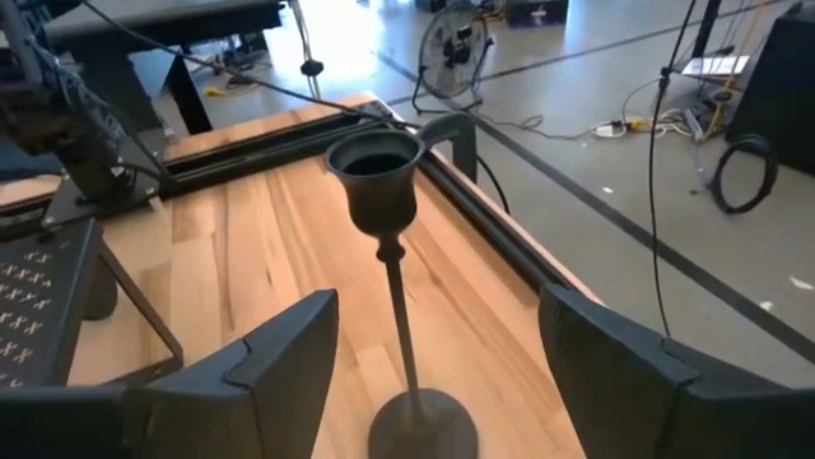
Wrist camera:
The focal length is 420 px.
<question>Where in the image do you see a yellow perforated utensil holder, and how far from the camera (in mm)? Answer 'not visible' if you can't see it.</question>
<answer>not visible</answer>
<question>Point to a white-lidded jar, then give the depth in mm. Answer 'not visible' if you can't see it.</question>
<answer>not visible</answer>
<question>Is the upright black holder at (387,242) further left than the gripper is? Yes or no? Answer 'not visible' if you can't see it.</question>
<answer>Yes.</answer>
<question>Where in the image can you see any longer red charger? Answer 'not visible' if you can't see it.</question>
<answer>not visible</answer>
